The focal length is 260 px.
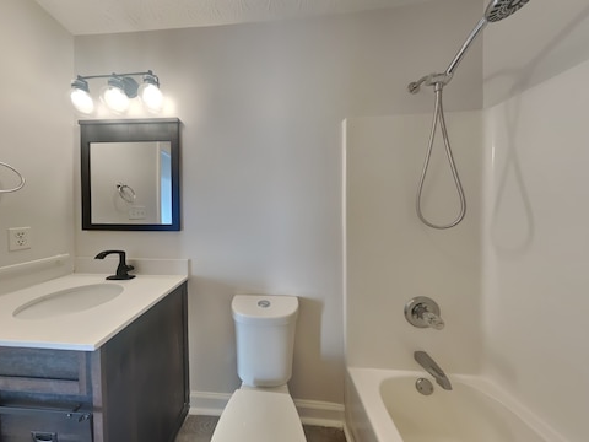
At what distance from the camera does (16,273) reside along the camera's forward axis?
1068mm

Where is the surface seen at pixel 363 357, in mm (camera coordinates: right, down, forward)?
(347, 724, 1416)

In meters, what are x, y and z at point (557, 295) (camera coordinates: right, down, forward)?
(0.97, 0.28, 1.09)

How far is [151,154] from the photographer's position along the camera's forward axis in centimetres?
141

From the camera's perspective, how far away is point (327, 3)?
1.37 metres

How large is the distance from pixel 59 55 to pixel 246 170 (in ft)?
4.09

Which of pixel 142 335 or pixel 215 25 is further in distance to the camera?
pixel 215 25

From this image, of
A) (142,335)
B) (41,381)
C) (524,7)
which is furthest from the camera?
(524,7)

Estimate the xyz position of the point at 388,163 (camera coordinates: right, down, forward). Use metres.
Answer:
(0.47, -0.30, 1.41)

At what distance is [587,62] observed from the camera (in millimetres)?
983

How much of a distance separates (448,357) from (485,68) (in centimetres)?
151

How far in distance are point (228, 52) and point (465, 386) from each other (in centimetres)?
214

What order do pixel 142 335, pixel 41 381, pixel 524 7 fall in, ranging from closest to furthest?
pixel 41 381 → pixel 142 335 → pixel 524 7

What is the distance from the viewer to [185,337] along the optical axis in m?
1.45

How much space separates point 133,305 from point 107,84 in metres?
1.31

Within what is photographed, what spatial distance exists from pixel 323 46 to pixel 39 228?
181cm

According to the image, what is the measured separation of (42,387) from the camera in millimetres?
699

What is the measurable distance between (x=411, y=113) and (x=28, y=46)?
2.00 meters

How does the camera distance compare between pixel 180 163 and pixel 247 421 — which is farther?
pixel 180 163

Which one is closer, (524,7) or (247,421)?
(247,421)

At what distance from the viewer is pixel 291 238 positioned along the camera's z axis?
1488mm

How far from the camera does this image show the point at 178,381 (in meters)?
1.35

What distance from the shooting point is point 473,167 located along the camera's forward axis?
1425 mm
